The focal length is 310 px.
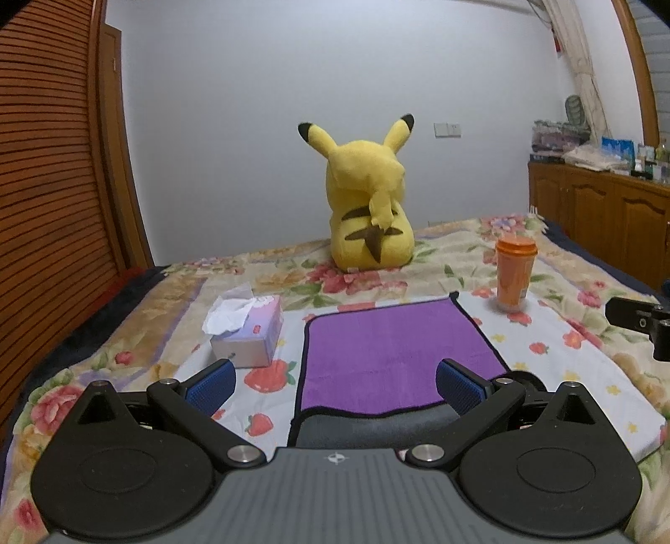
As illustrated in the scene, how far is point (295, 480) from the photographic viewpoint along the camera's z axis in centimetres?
5.2

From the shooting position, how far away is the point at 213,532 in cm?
3.6

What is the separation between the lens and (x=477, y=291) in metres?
0.63

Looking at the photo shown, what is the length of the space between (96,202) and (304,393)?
86.2cm

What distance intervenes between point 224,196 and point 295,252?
3.170 feet

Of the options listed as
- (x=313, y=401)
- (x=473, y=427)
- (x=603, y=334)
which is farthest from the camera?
(x=603, y=334)

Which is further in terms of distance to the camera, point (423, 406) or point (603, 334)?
point (603, 334)

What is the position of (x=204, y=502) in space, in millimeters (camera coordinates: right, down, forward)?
(-24, 38, 43)

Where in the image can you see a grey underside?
(377,427)

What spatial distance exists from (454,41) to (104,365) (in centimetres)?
226.9

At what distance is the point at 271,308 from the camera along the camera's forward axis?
21.21 inches

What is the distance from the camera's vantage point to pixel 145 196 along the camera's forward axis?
1695 millimetres

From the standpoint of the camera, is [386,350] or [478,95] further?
[478,95]

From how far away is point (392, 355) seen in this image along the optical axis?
0.47 meters

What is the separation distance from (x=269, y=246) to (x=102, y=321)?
132.8cm

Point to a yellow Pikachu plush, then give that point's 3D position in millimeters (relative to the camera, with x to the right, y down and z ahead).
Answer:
(369, 209), at (79, -212, 806)

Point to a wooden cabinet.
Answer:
[607,218]

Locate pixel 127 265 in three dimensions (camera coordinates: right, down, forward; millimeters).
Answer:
(-700, -82, 854)

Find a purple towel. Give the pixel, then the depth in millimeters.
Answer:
(377, 356), 469 millimeters

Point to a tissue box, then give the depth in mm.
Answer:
[247, 331], 467 mm

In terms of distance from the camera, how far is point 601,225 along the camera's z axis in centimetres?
114.5

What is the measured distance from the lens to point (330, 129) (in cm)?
162.4

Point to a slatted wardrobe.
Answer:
[50, 168]
